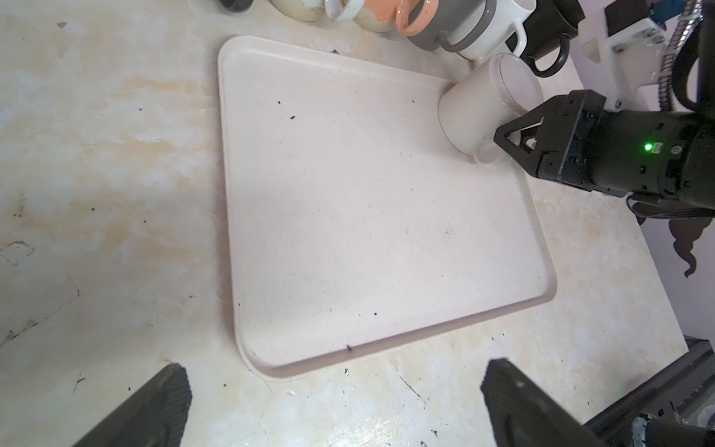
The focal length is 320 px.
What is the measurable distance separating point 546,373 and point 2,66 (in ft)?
1.77

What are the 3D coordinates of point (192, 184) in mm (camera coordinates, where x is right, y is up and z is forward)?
(-125, 28, 231)

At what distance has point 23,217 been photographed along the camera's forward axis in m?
0.18

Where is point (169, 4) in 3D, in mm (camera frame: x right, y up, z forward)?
(-164, 179, 255)

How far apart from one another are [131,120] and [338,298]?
0.20 metres

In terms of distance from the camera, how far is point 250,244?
24.1 centimetres

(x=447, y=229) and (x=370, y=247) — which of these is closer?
(x=370, y=247)

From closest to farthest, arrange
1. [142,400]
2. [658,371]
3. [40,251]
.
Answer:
[142,400] < [40,251] < [658,371]

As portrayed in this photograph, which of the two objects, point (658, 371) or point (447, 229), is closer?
point (447, 229)

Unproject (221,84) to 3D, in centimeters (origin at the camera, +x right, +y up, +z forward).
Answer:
(-11.5, 11.0, 25.4)

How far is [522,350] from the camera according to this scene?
36.6 cm

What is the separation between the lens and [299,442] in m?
0.23

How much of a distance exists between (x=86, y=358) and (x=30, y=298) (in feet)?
0.15

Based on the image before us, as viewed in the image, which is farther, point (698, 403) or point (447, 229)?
point (698, 403)

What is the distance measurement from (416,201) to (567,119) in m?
0.14

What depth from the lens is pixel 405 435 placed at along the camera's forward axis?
0.891 ft

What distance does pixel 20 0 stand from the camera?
199mm

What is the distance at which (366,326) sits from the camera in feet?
0.90

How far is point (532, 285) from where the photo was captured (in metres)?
0.40

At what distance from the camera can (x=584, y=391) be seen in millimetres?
401

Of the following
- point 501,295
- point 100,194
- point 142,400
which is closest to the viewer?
point 142,400

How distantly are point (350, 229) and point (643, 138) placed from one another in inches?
8.75

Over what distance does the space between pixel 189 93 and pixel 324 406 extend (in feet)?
0.83
